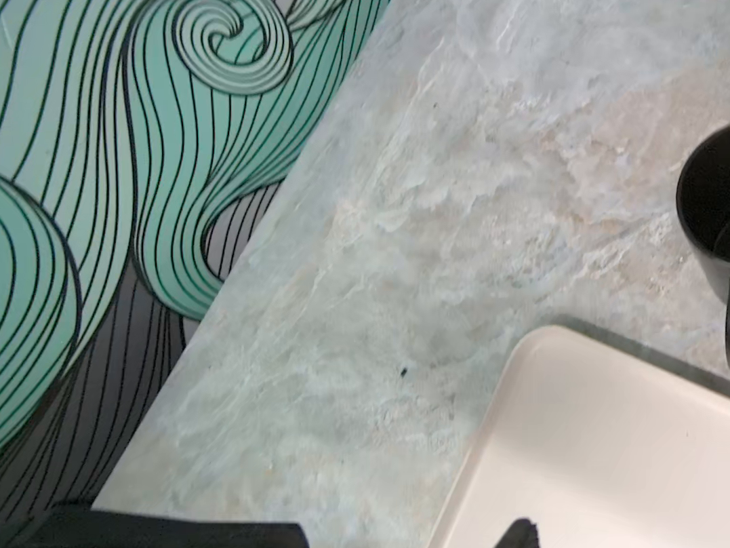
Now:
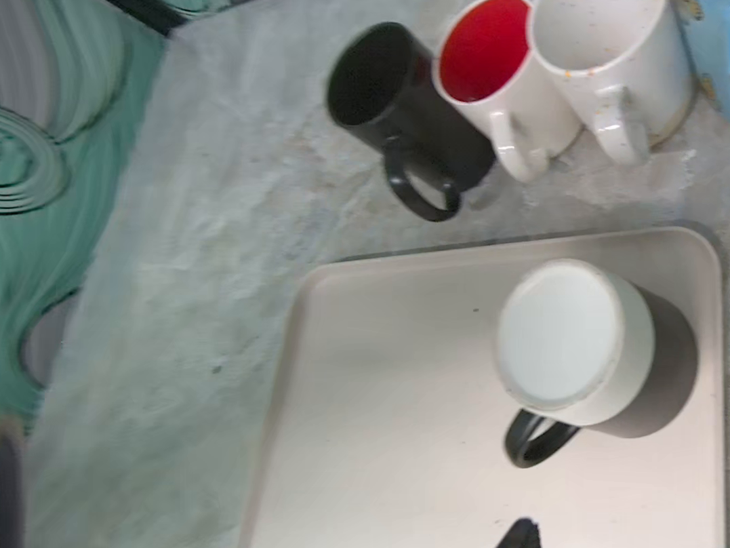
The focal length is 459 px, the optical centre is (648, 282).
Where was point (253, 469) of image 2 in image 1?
[431, 533]
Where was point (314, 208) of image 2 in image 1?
[552, 236]
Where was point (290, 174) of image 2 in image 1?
[529, 178]
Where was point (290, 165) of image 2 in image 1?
[531, 167]
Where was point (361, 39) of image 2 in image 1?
out of view
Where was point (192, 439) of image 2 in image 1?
[362, 438]
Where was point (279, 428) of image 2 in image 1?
[465, 492]
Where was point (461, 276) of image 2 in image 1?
out of view
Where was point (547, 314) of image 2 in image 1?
out of view
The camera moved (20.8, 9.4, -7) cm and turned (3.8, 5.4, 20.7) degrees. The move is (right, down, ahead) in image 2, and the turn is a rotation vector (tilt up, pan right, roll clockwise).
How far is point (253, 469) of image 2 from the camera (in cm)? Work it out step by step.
Match in image 1: (431, 533)
Lens distortion: small, but non-square pixels can throw off triangulation
Depth ≈ 36.7 cm
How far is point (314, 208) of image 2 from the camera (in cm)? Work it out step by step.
Match in image 1: (552, 236)
Lens distortion: small
With the camera's turn undone = (552, 236) rotated by (-3.8, -5.4, -20.7) degrees = (502, 311)
Disparity in x = 502 - 314 = 188 px
Pixels from centre = 502 - 648 = -146 px
Depth = (focal length · move right - pixels from centre · move ahead) / disparity = (459 · 20.8 - (-146) · (-7)) / 188 = (9547.2 - 1022) / 188 = 8525.2 / 188 = 45.3 cm
